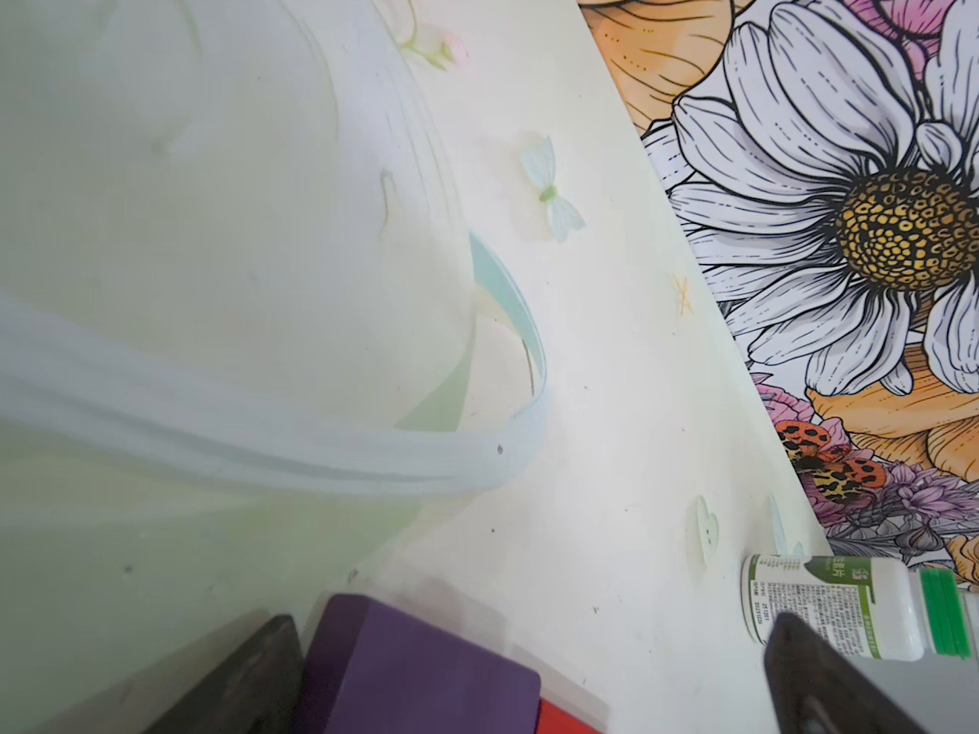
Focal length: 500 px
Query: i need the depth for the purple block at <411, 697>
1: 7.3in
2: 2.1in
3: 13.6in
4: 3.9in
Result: 4
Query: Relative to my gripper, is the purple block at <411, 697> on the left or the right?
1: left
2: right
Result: 1
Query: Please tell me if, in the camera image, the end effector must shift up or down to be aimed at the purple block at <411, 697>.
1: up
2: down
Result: 2
